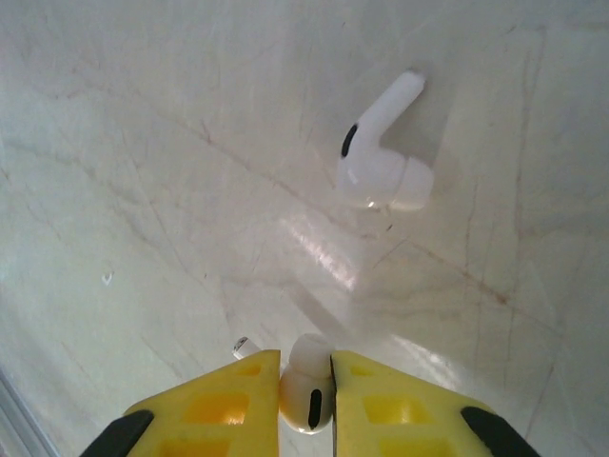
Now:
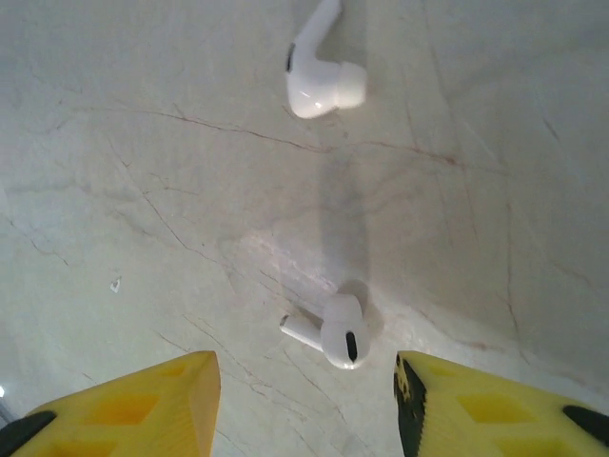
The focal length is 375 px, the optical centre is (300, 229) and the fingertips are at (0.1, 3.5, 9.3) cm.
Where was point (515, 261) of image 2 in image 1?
[539, 421]
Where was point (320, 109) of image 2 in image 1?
[371, 205]
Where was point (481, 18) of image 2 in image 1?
[596, 160]
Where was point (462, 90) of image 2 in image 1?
[541, 231]
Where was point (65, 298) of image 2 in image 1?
[53, 270]
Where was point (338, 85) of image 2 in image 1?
[398, 186]
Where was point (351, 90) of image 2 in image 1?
[412, 196]
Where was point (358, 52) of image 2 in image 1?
[430, 144]
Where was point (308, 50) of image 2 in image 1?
[372, 135]
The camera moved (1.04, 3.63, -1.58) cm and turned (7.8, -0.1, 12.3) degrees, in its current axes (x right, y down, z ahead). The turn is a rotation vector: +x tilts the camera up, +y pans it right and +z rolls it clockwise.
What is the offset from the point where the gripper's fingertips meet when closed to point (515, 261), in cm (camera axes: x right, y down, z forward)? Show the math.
Match in image 1: (539, 421)
Lens distortion: small
Corrected for the turn = (539, 421) rotated by (-7.8, 0.1, -12.3) degrees = (602, 428)
Disparity in y = 428 - 261 = 167 px
Pixels from centre = 428 - 229 = 199 px
Depth = (focal length × move down - pixels from centre × move ahead) / disparity = (375 × 3.63 - 199 × (-1.58)) / 167 = (1361.25 - (-314.42)) / 167 = 1675.67 / 167 = 10.0 cm
Right of the camera = (x - centre x) × depth / focal length = (515 - 300) × 10.0 / 375 = 5.7 cm
Down from the camera = (y - centre y) × depth / focal length = (261 - 229) × 10.0 / 375 = 0.9 cm
Offset = (right, down, depth) - fingertips = (5.7, 0.9, 10.0) - (0.1, 3.5, 9.3) = (5.6, -2.6, 0.7) cm
Between the fingers? no
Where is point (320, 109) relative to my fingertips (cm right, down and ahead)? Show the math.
Match in image 1: (371, 205)
Lens distortion: small
Corrected for the turn = (371, 205) rotated by (-7.8, 0.1, -12.3) degrees = (370, 241)
Disparity in y = 241 - 109 = 132 px
Pixels from centre = 241 - 229 = 12 px
Depth = (focal length × move down - pixels from centre × move ahead) / disparity = (375 × 3.63 - 12 × (-1.58)) / 132 = (1361.25 - (-18.96)) / 132 = 1380.21 / 132 = 10.5 cm
Right of the camera = (x - centre x) × depth / focal length = (320 - 300) × 10.5 / 375 = 0.6 cm
Down from the camera = (y - centre y) × depth / focal length = (109 - 229) × 10.5 / 375 = -3.4 cm
Offset = (right, down, depth) - fingertips = (0.6, -3.4, 10.5) - (0.1, 3.5, 9.3) = (0.5, -6.9, 1.2) cm
Between the fingers? no
